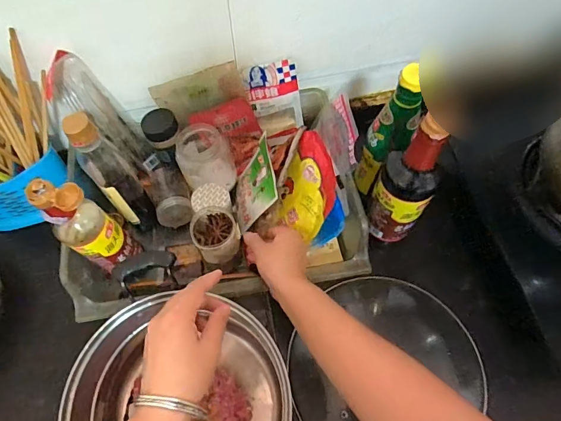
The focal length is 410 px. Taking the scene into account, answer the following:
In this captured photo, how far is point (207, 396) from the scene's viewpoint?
51.9 centimetres

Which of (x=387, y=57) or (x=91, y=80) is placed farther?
(x=387, y=57)

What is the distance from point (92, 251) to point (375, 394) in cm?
38.1

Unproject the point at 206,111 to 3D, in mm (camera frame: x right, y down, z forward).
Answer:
(-117, -155, 633)

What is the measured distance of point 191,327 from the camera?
0.350 metres

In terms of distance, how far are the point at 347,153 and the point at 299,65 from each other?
171mm

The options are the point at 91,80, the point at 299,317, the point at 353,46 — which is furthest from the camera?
the point at 353,46

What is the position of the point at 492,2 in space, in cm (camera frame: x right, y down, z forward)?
(30.7, -30.2, 61.3)

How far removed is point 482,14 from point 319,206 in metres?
0.384

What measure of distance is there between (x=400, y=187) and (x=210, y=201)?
0.268 metres

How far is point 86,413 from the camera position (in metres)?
0.457

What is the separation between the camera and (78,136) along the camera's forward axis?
46.4 cm

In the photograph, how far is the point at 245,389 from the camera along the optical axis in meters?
0.564

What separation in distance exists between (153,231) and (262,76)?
307mm

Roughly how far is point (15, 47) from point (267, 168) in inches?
14.06

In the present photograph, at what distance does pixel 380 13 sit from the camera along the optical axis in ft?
2.066

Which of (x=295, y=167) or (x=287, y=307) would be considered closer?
(x=287, y=307)

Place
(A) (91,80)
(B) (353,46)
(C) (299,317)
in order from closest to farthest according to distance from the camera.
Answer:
(C) (299,317) → (A) (91,80) → (B) (353,46)

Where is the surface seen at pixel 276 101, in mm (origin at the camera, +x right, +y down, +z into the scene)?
(-7, -176, 660)

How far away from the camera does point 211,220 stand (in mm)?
567

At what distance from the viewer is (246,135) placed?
0.701 meters

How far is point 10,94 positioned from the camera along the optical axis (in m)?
0.531

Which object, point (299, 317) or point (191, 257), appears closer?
point (299, 317)
